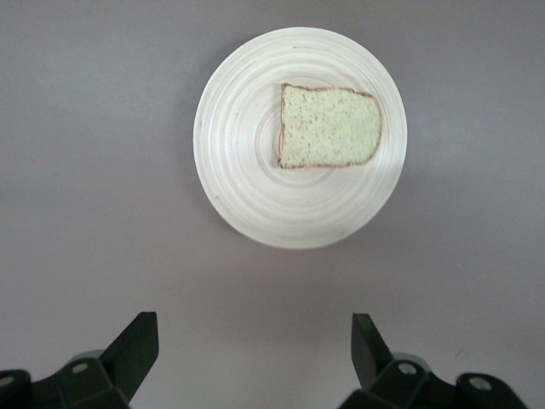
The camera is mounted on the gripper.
so where's the bread relative to the camera? x, y, z please, in cm, axes x right, y up, z backward. (8.1, 11.6, -46.6)
